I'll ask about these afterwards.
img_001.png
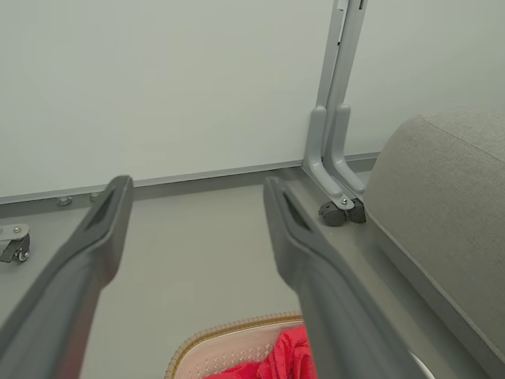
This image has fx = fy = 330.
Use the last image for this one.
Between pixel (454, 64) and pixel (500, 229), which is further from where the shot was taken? pixel (454, 64)
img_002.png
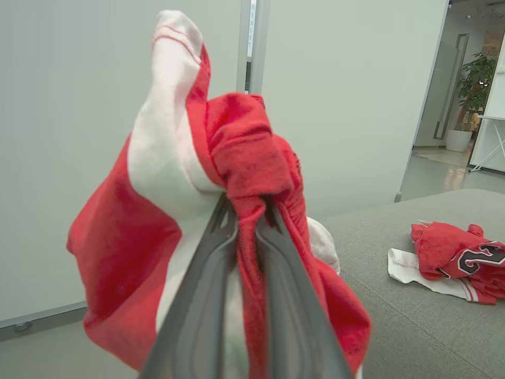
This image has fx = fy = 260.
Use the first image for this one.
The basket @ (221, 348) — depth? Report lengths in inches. 17.9in
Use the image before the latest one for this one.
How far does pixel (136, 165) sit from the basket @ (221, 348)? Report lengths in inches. 19.2in
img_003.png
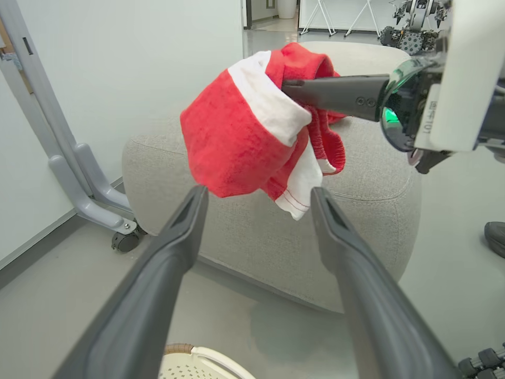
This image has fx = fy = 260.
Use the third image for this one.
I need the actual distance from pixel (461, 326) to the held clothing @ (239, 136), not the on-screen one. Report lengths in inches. 25.7in
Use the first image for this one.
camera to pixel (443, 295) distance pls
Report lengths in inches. 22.8in
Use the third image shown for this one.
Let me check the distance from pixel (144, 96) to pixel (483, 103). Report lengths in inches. 34.8in
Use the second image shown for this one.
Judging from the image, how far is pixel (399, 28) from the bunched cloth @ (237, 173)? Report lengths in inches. 49.8in
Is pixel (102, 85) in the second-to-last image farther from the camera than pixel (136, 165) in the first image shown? no
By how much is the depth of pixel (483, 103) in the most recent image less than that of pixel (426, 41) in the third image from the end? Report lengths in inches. 29.8in
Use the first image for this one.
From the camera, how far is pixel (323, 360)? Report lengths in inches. 2.8in
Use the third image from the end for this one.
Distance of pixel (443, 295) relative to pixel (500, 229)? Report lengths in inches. 5.9in
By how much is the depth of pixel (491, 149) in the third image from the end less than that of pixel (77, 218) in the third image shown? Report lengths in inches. 10.3in
